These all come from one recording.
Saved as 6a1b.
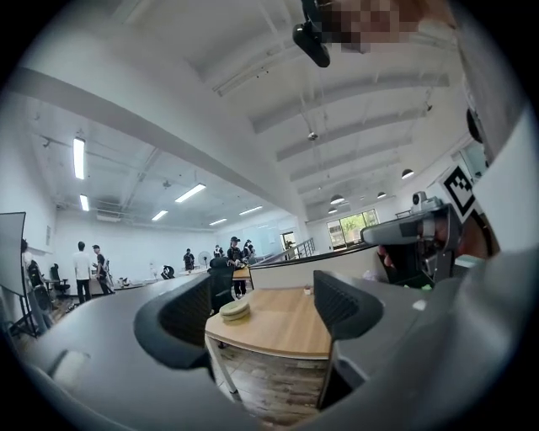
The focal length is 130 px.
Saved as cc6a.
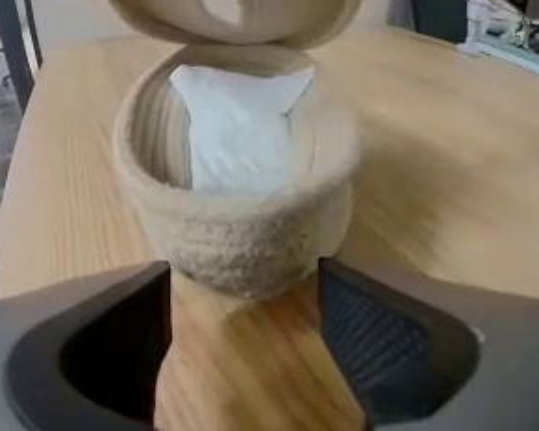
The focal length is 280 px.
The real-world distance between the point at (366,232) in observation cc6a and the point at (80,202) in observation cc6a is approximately 0.2 m.
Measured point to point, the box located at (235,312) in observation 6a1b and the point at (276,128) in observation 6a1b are 3.6 m apart.
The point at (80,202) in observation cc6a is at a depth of 0.2 m.
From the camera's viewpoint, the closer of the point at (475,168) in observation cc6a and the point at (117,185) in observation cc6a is the point at (117,185) in observation cc6a.
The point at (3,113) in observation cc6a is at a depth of 1.6 m.
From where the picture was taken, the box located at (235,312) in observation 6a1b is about 0.7 m away.
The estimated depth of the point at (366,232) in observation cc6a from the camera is 0.2 m.
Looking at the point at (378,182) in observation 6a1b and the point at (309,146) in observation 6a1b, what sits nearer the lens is the point at (309,146) in observation 6a1b.
